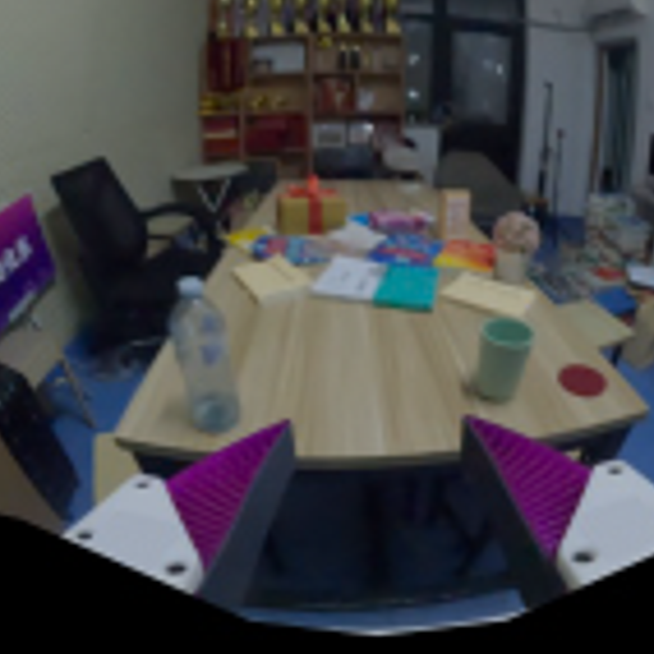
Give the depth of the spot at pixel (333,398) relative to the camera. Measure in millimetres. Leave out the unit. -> 605
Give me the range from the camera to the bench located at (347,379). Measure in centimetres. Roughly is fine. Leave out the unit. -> 64
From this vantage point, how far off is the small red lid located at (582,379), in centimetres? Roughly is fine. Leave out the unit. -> 59
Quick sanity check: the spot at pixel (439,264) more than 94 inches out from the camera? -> no
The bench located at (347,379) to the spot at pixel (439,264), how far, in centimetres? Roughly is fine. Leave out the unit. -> 51
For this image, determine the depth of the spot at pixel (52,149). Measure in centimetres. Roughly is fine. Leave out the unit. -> 143
